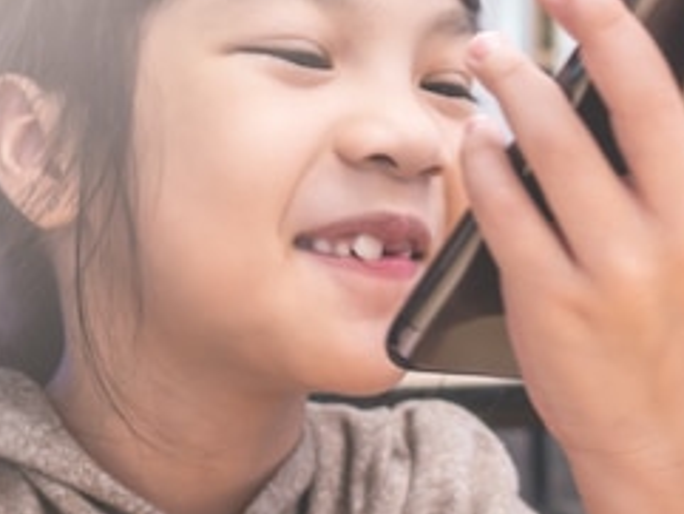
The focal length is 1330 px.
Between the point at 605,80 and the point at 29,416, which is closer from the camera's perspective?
the point at 605,80

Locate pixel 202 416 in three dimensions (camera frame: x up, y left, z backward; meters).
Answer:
(-0.08, 0.07, -0.71)

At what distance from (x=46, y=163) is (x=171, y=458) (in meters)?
0.17

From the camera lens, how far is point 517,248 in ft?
1.44

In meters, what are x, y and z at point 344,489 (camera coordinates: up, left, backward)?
(-0.13, 0.00, -0.77)

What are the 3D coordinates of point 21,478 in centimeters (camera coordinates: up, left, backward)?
(-12, 17, -69)

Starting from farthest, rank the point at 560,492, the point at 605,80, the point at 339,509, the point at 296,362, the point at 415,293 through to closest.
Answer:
the point at 560,492 → the point at 339,509 → the point at 296,362 → the point at 415,293 → the point at 605,80

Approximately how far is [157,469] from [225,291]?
165 mm

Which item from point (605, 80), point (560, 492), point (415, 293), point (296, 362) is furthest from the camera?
point (560, 492)

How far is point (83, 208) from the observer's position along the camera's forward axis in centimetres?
68

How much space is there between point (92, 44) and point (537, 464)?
2480 mm

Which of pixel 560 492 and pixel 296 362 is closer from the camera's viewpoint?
pixel 296 362

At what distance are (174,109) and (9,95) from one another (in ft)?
0.43

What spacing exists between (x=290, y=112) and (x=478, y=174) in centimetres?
17

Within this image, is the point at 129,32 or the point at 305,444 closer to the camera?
the point at 129,32

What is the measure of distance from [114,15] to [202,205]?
115mm

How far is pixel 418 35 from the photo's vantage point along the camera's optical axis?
2.06 ft

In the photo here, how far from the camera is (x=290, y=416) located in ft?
2.41

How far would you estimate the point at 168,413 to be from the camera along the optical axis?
711mm

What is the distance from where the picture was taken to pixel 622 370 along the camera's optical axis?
0.45 metres

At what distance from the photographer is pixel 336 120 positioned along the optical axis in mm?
590

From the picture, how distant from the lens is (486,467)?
0.80 meters

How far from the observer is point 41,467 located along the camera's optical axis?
67 centimetres
